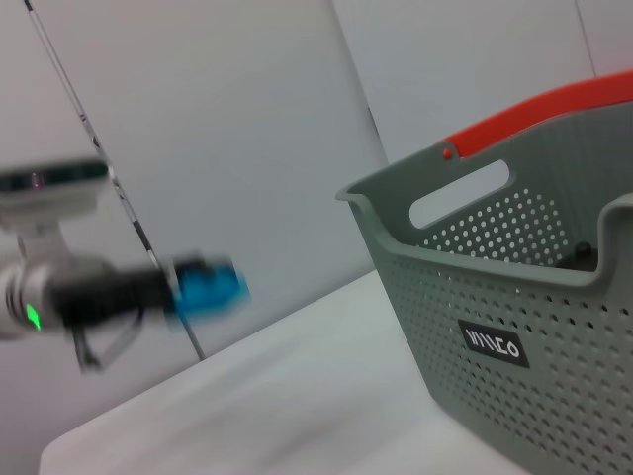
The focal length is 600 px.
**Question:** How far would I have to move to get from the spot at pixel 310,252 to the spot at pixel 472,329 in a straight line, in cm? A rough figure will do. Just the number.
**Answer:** 54

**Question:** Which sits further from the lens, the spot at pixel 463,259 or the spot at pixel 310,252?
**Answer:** spot at pixel 310,252

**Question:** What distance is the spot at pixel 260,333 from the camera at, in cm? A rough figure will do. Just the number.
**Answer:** 84

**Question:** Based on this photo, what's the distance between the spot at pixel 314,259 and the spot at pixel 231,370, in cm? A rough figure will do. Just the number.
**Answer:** 22

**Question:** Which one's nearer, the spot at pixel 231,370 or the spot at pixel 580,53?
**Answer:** spot at pixel 580,53

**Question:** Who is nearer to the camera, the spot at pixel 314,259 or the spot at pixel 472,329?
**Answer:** spot at pixel 472,329

